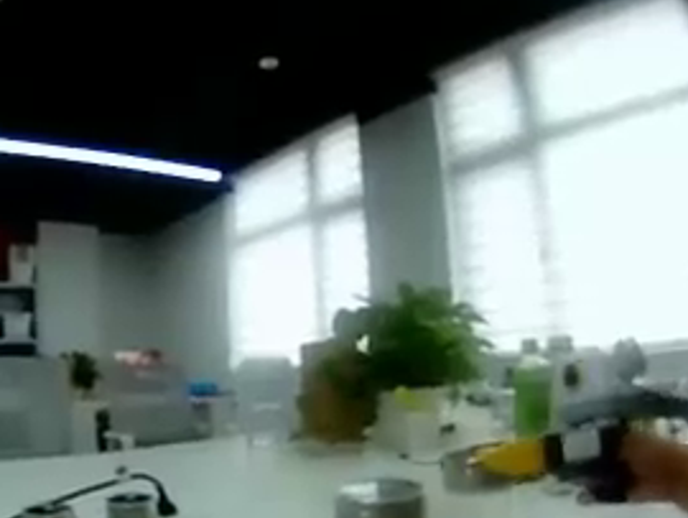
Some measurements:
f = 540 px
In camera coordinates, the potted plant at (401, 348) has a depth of 1.1 metres.
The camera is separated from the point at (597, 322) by 2.4 metres.
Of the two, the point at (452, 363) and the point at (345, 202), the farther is the point at (345, 202).
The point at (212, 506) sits 0.7 metres from the camera.
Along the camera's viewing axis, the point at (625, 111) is 2.4 metres out.
